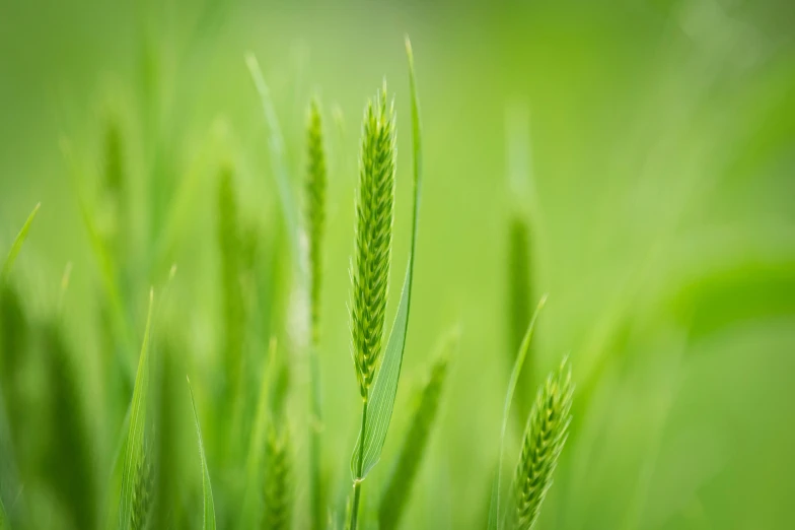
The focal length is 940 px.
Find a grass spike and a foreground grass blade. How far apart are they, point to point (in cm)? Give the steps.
Grass spike: at (372, 237), depth ~ 18.5 cm
Foreground grass blade: at (400, 324), depth ~ 19.3 cm
Offset across the image ~ 1.8 cm
Depth offset = 19.3 - 18.5 = 0.8 cm
Straight-line distance = sqrt(offset across the image**2 + depth offset**2) = sqrt(1.8**2 + 0.8**2) = 2.0 cm
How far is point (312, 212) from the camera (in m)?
0.221
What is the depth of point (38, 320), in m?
0.258
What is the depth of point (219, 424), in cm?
28.1
